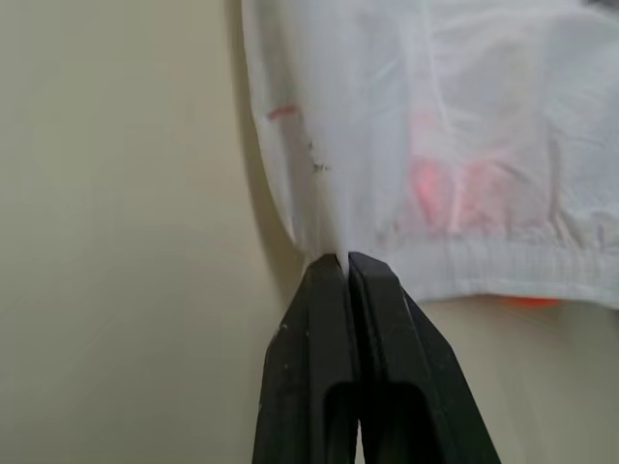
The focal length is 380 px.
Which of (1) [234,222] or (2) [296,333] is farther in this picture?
(1) [234,222]

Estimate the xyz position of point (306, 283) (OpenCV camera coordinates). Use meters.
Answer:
(0.000, 0.011, 0.078)

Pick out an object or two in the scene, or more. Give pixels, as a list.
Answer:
- shorts (435, 125)

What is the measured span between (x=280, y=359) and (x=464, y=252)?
10.1cm

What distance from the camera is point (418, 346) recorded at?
61 millimetres

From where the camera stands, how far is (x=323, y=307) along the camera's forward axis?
6.8cm

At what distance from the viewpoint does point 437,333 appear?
6.8 centimetres

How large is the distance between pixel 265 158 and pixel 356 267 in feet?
0.14

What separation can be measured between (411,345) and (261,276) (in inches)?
2.43

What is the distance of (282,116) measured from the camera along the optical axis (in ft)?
0.35

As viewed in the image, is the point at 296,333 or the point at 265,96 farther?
the point at 265,96

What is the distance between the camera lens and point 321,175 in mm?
95

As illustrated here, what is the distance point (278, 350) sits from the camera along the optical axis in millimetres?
65

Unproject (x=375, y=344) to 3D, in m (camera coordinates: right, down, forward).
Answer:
(0.011, 0.019, 0.063)

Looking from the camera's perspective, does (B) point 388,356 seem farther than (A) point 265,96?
No

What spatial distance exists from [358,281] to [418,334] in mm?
15

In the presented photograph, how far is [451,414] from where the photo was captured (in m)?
0.06

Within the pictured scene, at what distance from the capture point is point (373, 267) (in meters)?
0.08
